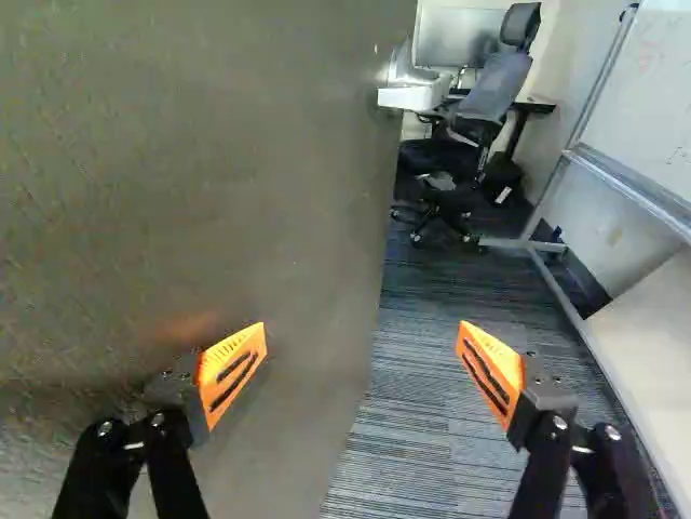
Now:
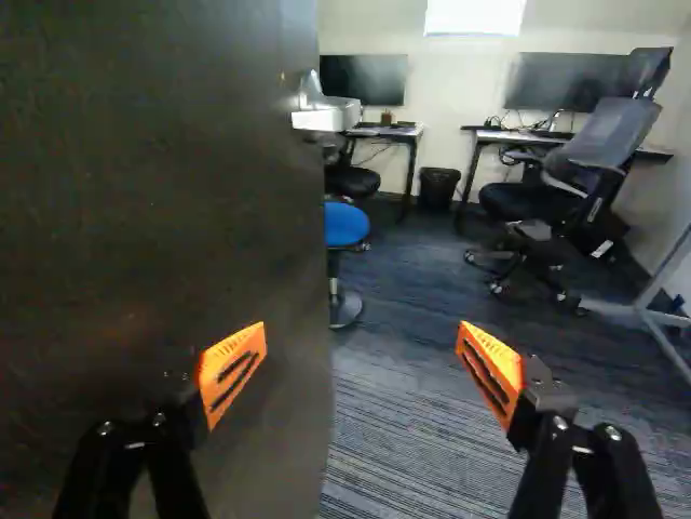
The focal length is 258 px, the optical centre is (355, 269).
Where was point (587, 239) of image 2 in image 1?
[490, 187]
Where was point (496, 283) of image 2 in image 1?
[414, 233]
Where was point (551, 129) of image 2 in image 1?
[459, 85]
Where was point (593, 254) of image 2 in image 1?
[497, 200]
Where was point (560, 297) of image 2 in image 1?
[466, 239]
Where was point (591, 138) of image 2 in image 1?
[483, 93]
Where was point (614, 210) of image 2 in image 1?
[514, 159]
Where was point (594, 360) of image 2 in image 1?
[487, 285]
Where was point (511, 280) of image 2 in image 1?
[427, 229]
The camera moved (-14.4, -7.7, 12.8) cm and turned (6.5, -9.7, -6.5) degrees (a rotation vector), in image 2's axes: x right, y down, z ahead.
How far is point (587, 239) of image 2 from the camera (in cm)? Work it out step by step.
Same point in image 1: (490, 187)
Lens distortion: small
Without the rotation = (490, 187) rotated by (-6.5, 9.7, 6.5) degrees = (555, 230)
Parallax in x = 555 - 587 = -32 px
Pixels from centre = 555 - 355 = 200 px
Depth = (focal length × move right - pixels from centre × move ahead) / parallax = (258 × (-14.4) - 200 × 12.8) / (-32) = (-3715.2 - 2560) / (-32) = -6275.2 / (-32) = 196.1 cm
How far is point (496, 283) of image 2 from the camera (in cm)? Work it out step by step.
Same point in image 1: (414, 233)
Lens distortion: small
Without the rotation = (414, 233) rotated by (-6.5, 9.7, 6.5) degrees = (464, 271)
Parallax in x = 464 - 496 = -32 px
Pixels from centre = 464 - 355 = 109 px
Depth = (focal length × move right - pixels from centre × move ahead) / parallax = (258 × (-14.4) - 109 × 12.8) / (-32) = (-3715.2 - 1395.2) / (-32) = -5110.4 / (-32) = 159.7 cm
